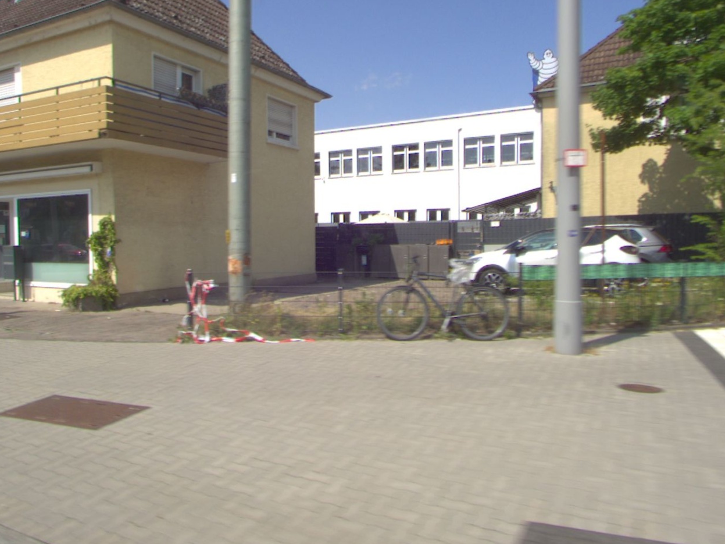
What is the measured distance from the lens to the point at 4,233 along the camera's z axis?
15.4 meters

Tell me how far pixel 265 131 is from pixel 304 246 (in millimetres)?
4146

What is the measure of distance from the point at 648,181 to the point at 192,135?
1460cm

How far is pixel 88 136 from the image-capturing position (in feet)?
36.0

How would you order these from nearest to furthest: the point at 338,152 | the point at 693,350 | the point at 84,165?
the point at 693,350 < the point at 84,165 < the point at 338,152

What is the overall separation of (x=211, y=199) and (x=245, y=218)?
7.01m

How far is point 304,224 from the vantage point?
1957cm

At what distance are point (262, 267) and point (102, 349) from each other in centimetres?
987

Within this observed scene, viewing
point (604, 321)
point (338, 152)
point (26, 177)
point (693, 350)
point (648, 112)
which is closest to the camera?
point (693, 350)

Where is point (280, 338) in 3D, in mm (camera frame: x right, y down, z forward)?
(-1160, 904, 7979)

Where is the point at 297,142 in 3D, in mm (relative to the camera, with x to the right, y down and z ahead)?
(-2201, -4211, 19030)

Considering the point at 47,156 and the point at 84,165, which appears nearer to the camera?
the point at 84,165

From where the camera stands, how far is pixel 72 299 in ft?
38.1

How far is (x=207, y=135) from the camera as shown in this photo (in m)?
13.4

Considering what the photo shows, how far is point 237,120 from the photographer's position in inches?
336

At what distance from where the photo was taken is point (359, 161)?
160ft

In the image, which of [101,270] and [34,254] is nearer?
[101,270]

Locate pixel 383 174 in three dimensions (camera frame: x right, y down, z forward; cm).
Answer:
(168, -783, 4757)

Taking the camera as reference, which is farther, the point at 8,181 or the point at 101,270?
the point at 8,181

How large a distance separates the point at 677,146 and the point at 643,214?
7.33 ft

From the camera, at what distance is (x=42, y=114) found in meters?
11.6

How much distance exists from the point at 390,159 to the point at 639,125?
3127 cm

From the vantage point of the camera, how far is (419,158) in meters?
46.0
